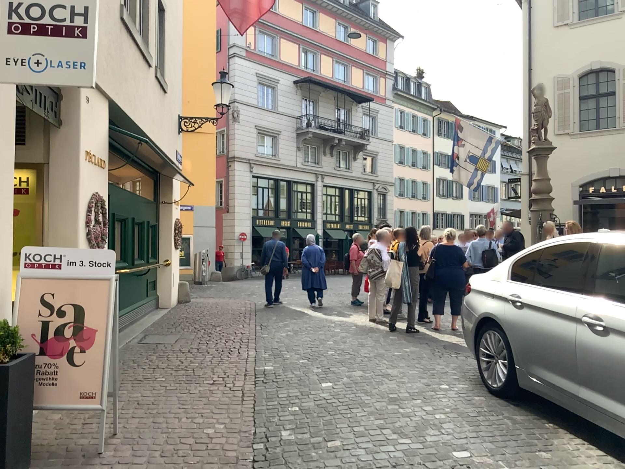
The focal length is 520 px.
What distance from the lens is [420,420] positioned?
13.1 ft

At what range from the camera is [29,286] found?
3.58 m

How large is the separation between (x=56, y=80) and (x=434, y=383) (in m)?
4.05

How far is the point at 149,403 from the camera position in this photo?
4.39 meters

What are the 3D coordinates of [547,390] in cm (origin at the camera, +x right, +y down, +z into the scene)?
(177, 115, 385)

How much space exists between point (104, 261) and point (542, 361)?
327 cm

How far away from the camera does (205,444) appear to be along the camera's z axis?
3.66m

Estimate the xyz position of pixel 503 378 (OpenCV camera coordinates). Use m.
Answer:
(1.67, 1.23, 4.45)

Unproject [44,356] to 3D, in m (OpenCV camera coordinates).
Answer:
(-1.78, 0.82, 3.51)

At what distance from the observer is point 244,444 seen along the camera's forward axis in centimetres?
366

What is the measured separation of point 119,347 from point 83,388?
40 centimetres

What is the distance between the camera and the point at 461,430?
378 centimetres

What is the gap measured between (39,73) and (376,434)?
10.9 feet

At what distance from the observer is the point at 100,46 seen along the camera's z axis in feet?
11.2

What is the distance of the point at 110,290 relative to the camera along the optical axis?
3.63m

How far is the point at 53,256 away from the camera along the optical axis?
369 centimetres
